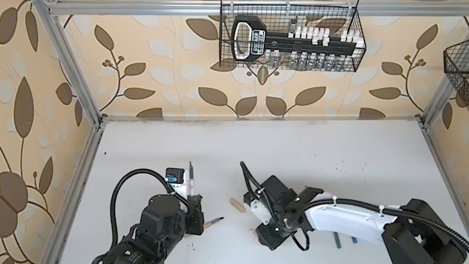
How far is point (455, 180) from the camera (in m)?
1.114
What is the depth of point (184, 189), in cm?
71.0
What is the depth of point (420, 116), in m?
1.249
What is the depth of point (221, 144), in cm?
122.1
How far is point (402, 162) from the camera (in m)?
1.106
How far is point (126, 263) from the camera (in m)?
0.570
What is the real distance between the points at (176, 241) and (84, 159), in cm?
67.4
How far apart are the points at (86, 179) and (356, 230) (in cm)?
85.2
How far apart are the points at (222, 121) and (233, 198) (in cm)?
32.4
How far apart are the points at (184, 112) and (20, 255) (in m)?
0.652
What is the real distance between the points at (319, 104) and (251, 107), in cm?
24.1
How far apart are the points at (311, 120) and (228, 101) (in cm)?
29.7
